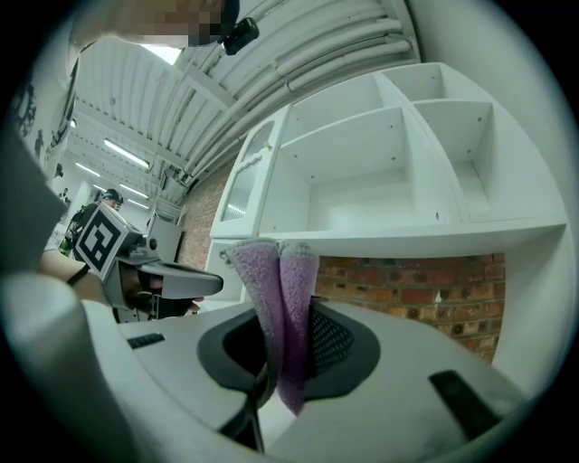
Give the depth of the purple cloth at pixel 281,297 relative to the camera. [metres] About 0.085 metres from the camera.
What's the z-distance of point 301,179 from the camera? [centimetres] Estimated at 54.8 centimetres.
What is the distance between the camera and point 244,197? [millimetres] It's about 449 millimetres away.
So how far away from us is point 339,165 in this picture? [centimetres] Roughly 45.8 centimetres.
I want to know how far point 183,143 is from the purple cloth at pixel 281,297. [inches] roughly 122.9 inches
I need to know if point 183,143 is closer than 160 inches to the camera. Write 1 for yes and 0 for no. 1
